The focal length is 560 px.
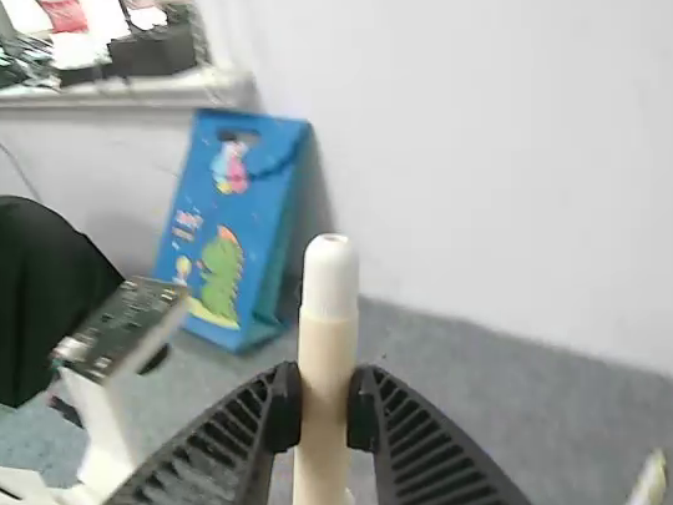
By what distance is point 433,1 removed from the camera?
481 millimetres

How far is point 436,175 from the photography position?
0.563 m

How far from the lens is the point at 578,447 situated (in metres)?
0.429

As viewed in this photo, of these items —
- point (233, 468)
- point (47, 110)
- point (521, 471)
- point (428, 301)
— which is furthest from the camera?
point (47, 110)

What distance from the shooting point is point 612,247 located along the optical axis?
48.1cm

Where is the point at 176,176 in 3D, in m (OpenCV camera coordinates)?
(-0.230, -0.109, 0.827)

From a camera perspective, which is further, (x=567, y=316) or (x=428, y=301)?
(x=428, y=301)

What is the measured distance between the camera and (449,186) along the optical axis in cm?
56.1

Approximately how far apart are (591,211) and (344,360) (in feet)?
1.398

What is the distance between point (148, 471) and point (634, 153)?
449 mm

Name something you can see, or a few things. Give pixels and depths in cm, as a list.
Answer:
- cream marker [325, 332]: 11.3 cm

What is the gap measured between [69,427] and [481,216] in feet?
1.540

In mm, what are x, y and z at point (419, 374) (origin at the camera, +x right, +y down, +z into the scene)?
(80, 118, 535)

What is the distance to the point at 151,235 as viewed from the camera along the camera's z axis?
0.962 meters

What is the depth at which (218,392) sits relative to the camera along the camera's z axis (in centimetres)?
57.6

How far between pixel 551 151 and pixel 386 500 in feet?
1.465

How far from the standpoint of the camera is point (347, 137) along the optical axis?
24.17 inches

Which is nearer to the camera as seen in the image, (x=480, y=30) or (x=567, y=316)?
(x=480, y=30)
